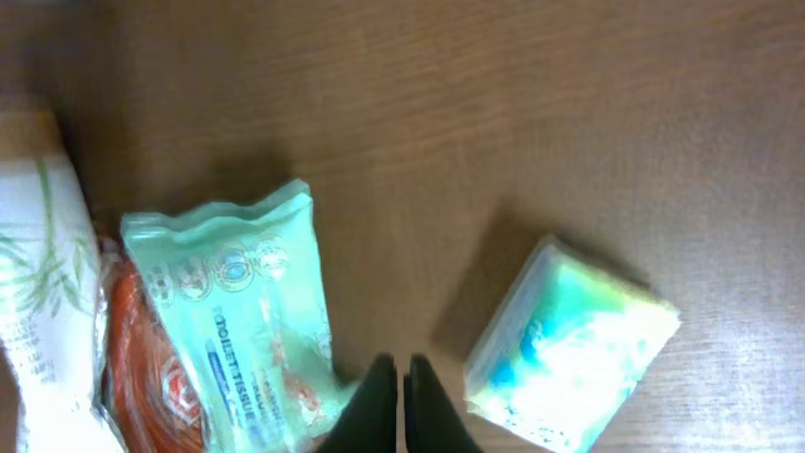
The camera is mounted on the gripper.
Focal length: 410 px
Query: Relative to where the hand is now, is the translucent teal packet at (580, 331) left or right? Answer in a sentence.
Result: To reach the translucent teal packet at (580, 331), the hand has to go right.
Query: Along the gripper's pointing direction, how far is the fingertip plane from the translucent teal packet at (580, 331) (inches)? A rough figure will do. Answer in a sentence.
Result: Projected onto the approach axis, the distance from the fingertips to the translucent teal packet at (580, 331) comes to 2 inches.
